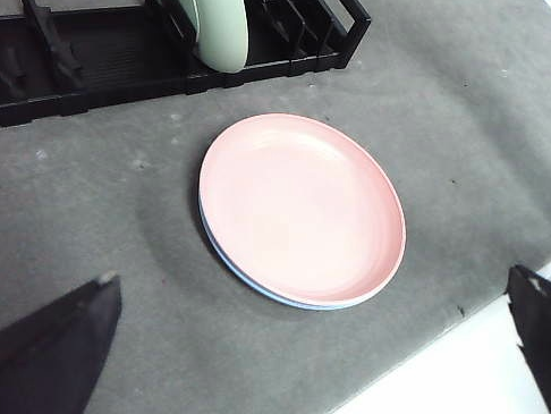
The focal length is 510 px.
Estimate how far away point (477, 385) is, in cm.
46.6
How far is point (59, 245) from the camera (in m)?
0.40
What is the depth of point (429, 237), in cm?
54.2
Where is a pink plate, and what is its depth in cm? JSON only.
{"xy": [303, 213], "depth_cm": 49.3}
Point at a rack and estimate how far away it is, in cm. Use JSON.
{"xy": [41, 62], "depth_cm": 47.9}
